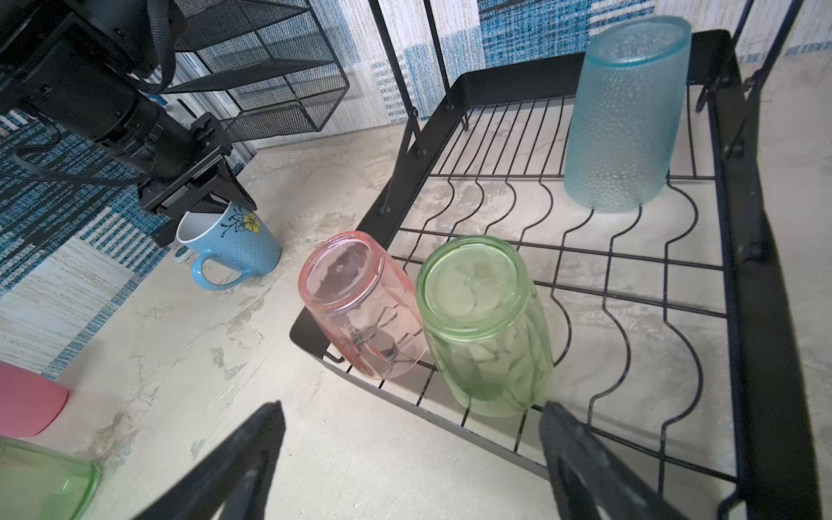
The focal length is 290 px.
Prompt: how far till the fingertips are even with the tall pebbled teal cup at <634, 73>
Answer in inches. No need to be exact. Use a full sentence.
Response: The forward offset of the tall pebbled teal cup at <634, 73> from the gripper's fingertips along the gripper's pointing direction is 6 inches.

Prompt: Is the dimpled light-blue mug still farther away than 6 inches along the line the tool tip is pointing?
Response: yes

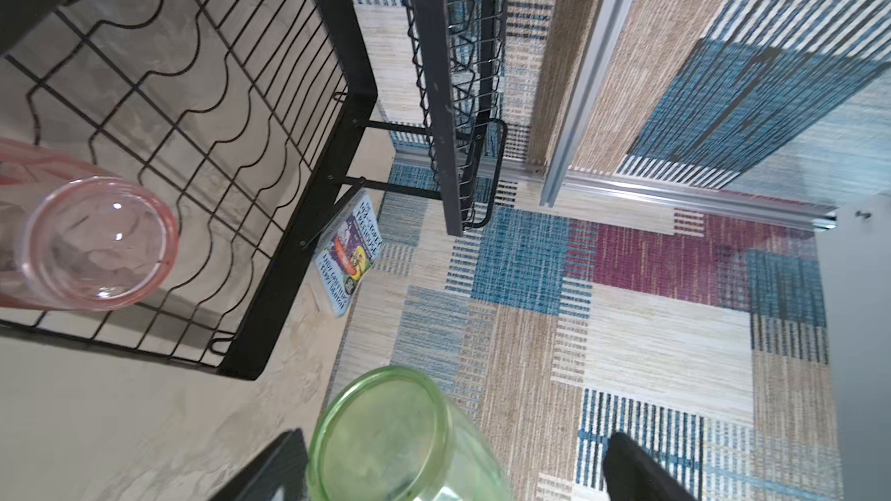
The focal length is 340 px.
Prompt: how far till the fingertips are even with the dish rack at <192, 75>
Answer in inches. No need to be exact. Use a full sentence.
Response: The forward offset of the dish rack at <192, 75> from the gripper's fingertips along the gripper's pointing direction is 11 inches.

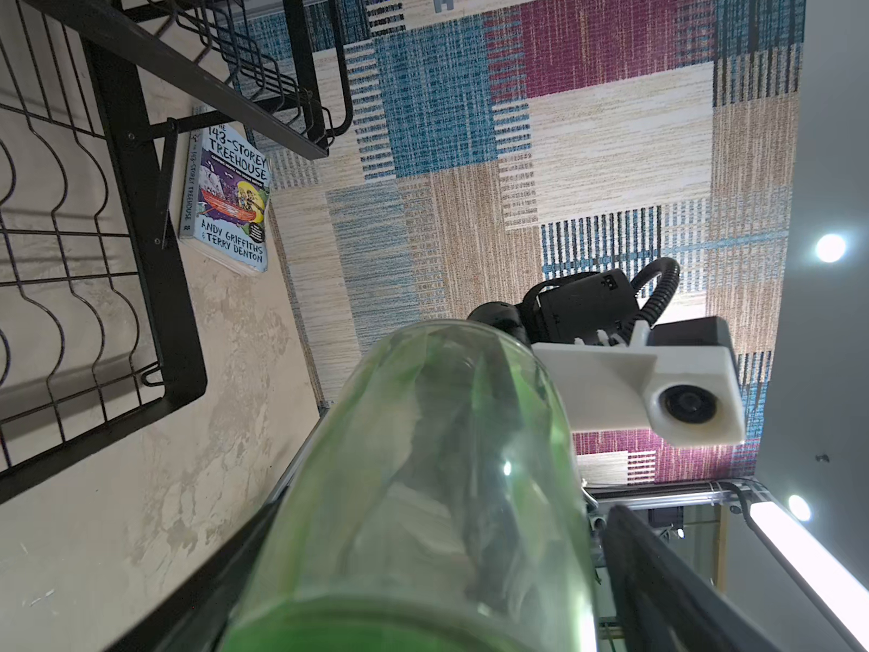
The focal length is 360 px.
Prompt: how far till the fingertips are even with the dish rack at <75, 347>
Answer in inches. No need to be exact. Use a full sentence.
Response: The forward offset of the dish rack from the gripper's fingertips along the gripper's pointing direction is 8 inches.

